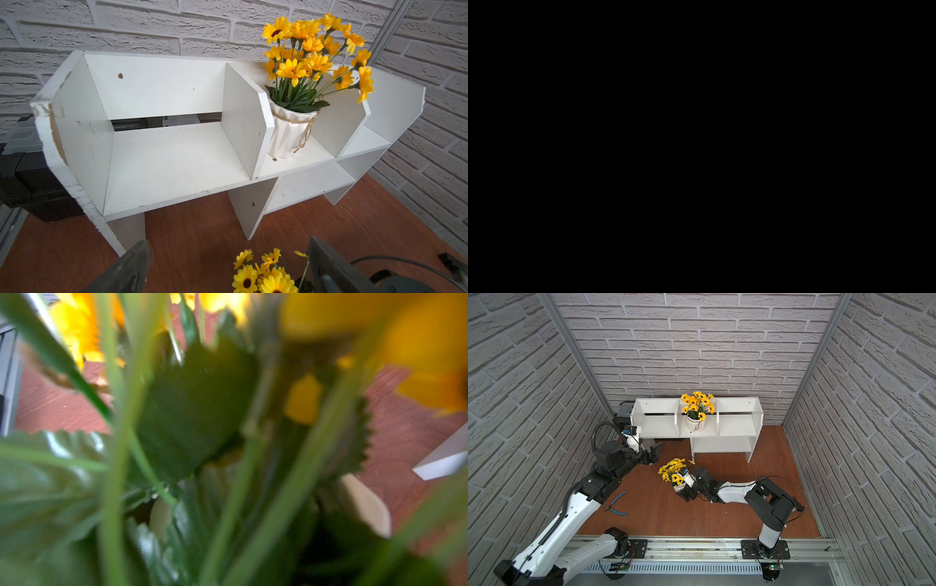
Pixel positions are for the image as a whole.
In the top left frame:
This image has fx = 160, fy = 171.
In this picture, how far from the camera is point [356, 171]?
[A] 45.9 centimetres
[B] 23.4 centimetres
A
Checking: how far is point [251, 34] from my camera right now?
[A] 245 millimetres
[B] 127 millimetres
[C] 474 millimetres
C
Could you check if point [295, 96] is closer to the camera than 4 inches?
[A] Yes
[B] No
B
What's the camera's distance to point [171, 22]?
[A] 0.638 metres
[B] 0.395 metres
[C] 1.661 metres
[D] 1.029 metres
B
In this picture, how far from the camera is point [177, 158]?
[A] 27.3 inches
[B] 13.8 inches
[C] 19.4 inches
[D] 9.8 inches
D
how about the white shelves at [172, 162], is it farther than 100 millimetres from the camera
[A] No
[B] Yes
B
